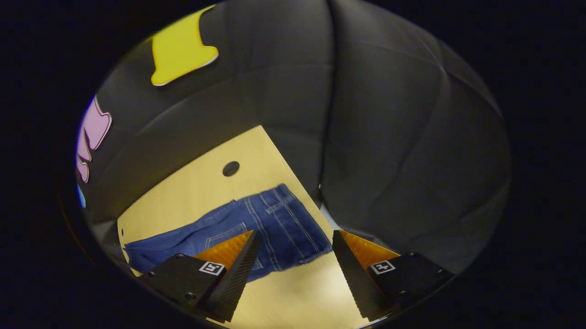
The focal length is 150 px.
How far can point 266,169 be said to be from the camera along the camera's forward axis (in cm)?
34.2

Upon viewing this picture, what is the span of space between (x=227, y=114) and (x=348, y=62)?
1.209ft

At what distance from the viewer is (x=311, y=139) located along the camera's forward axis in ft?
1.72

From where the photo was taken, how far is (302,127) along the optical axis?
481mm

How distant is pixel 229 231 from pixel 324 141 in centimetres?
45.6

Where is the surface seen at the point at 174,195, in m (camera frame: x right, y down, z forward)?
(-0.371, 0.096, 0.334)

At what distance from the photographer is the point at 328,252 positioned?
0.658ft

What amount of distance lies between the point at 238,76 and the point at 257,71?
49 mm

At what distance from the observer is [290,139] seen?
510 mm

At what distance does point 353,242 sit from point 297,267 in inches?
6.14

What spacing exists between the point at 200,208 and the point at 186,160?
209mm

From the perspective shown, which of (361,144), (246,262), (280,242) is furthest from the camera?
(361,144)

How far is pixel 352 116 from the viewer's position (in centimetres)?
37.8

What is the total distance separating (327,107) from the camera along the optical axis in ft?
1.39

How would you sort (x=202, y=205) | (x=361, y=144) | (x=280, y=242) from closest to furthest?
1. (x=280, y=242)
2. (x=202, y=205)
3. (x=361, y=144)

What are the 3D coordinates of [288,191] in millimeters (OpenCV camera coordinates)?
(-11, 52, 287)

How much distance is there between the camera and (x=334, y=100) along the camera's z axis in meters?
0.39

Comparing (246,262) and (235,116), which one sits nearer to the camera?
(246,262)

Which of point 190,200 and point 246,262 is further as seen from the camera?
point 190,200

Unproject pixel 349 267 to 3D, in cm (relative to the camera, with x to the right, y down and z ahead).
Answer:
(4.3, 8.7, 8.3)

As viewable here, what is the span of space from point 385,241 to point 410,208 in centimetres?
30.8

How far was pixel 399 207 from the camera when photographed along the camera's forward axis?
0.38 m

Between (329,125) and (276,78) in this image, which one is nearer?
(276,78)
